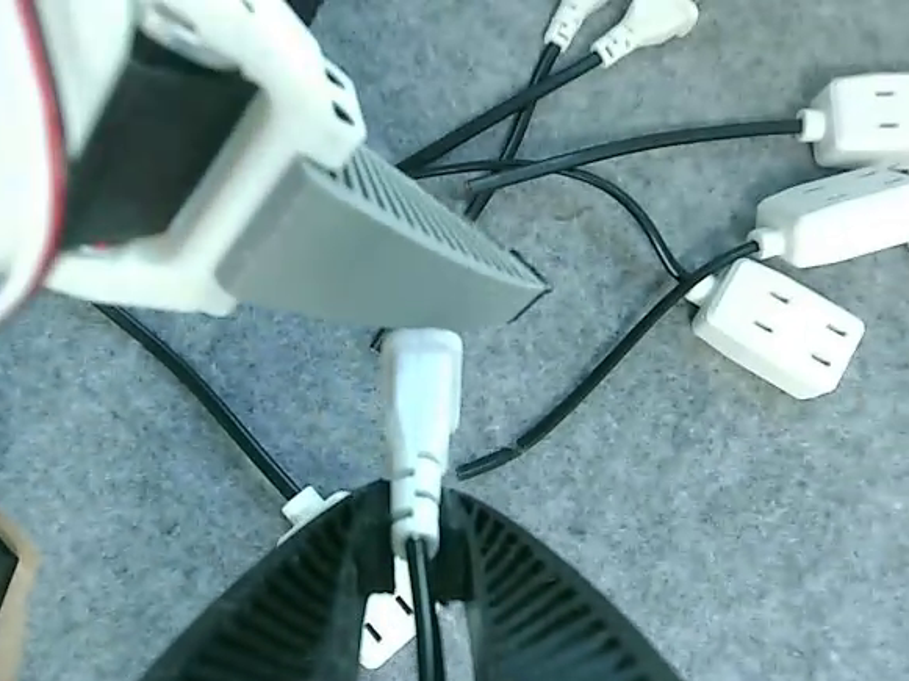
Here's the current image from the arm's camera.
Input: If you kept only the pixel columns with index above width / 2, would the white plug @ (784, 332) still be visible?
A) yes
B) no
Output: A) yes
Input: To slide the white socket block @ (839, 218) to the nearest side edge of the photo, which way should it move, left or right?
A) left
B) right
Output: B) right
Input: If someone looks at this photo as it is, which side, left or right, should they search for the white socket block @ (839, 218)?
A) left
B) right
Output: B) right
Input: If the white plug were nudged toward the picture's centre line, which way would it travel, right or left?
A) right
B) left
Output: B) left
